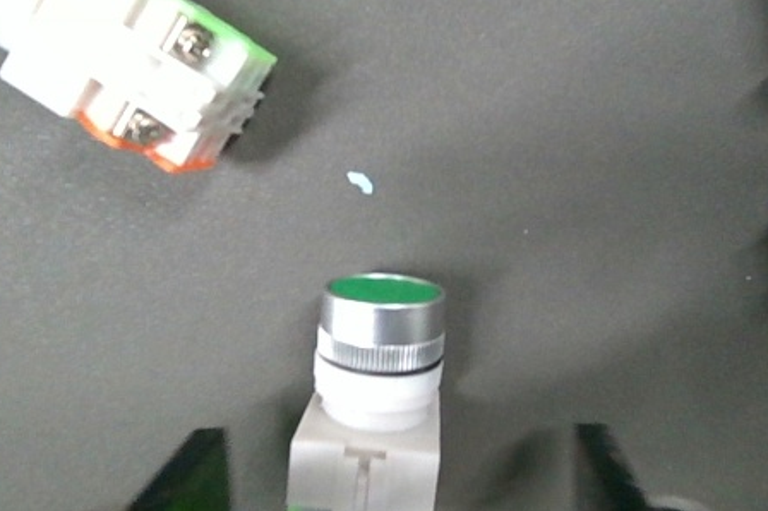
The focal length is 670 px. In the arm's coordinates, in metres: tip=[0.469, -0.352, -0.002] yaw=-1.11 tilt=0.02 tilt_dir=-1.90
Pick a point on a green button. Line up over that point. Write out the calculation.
Green button: pixel (369, 450)
Going straight down, the gripper lands at: (404, 476)
Gap right in the image ≈ -0.005 m
Gap up in the image ≈ 0.019 m
Image right, in the arm's axes = (cos(yaw), sin(yaw)) = (cos(-1.11), sin(-1.11)) = (0.445, -0.896)
Image up, in the arm's axes = (-sin(yaw), cos(yaw)) = (0.896, 0.445)
Move = gap right × image right + gap up × image up = -0.005 × (0.445, -0.896) + 0.019 × (0.896, 0.445) = (0.015, 0.013) m
New position = tip + move = (0.469, -0.352) + (0.015, 0.013) = (0.484, -0.339) m
Distance to move = √(0.015² + 0.013²) = 0.01985 m
Already lined up (within 0.02 m)? 0.01985 < 0.02, so yes
